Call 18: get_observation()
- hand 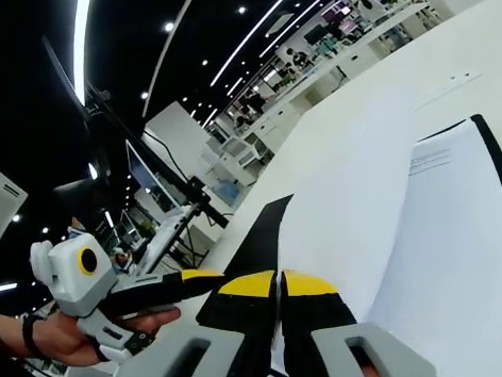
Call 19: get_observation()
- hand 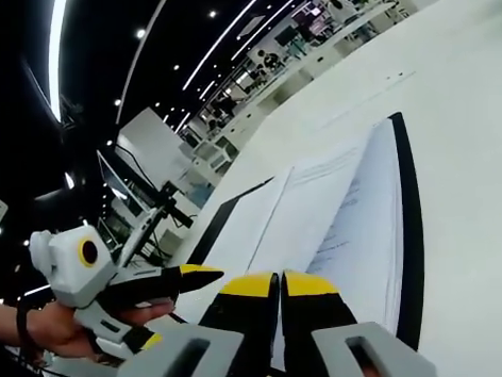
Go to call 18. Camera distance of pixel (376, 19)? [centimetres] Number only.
272.9
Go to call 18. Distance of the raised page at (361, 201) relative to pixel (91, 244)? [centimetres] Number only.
31.3
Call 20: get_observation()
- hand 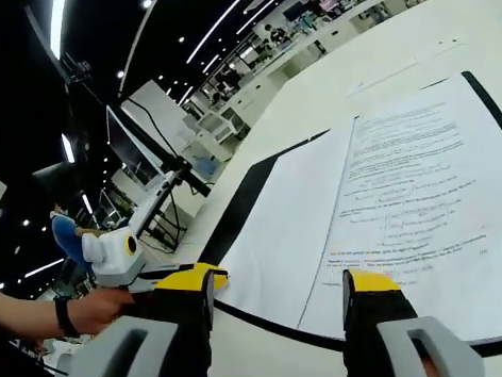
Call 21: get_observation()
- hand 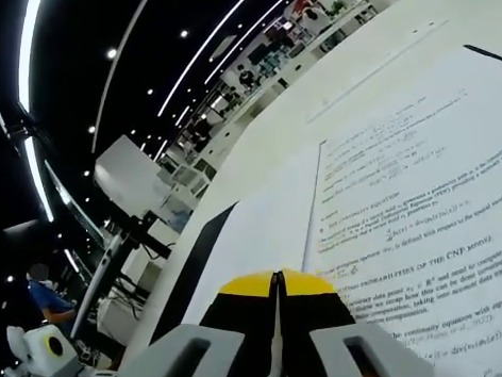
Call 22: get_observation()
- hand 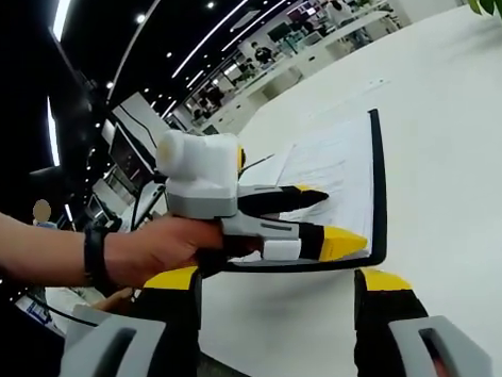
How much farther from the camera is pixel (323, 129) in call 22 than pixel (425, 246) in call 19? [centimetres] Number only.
35.6
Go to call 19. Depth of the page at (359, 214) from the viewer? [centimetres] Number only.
18.9
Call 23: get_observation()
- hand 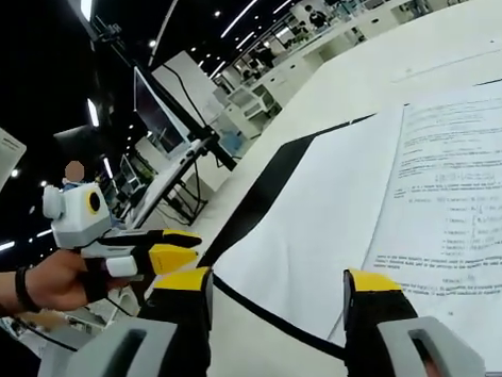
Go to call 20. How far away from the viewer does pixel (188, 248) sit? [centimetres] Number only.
49.7
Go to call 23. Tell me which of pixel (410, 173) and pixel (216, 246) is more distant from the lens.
pixel (216, 246)
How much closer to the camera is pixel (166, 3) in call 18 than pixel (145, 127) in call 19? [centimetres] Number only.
233.1
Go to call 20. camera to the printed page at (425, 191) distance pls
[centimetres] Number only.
14.3
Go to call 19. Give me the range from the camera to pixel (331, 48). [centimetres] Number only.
179.4
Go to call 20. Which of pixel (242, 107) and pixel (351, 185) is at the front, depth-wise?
pixel (351, 185)
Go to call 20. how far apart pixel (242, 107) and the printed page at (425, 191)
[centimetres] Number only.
286.8
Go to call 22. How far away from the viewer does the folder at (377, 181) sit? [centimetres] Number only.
25.0
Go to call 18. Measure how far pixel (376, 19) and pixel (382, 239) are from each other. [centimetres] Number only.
449.6
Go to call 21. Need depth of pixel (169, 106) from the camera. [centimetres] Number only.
529.2
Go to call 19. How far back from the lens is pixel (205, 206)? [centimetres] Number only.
76.5
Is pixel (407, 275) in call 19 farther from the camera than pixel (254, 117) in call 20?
no
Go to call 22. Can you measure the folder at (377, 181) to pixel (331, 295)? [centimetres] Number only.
15.1
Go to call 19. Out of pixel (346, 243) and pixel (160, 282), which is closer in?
pixel (346, 243)
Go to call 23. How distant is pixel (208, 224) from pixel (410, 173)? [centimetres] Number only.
39.3
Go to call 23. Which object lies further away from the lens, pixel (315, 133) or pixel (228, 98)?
pixel (228, 98)
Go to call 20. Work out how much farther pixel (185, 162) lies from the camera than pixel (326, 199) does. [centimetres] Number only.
46.4
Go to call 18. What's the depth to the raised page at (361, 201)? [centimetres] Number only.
26.2
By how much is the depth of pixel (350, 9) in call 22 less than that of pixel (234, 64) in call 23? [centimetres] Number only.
191.5
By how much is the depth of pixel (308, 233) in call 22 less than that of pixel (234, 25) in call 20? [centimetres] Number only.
446.2
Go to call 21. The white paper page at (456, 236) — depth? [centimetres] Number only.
6.4
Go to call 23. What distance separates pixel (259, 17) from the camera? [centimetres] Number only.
442.0
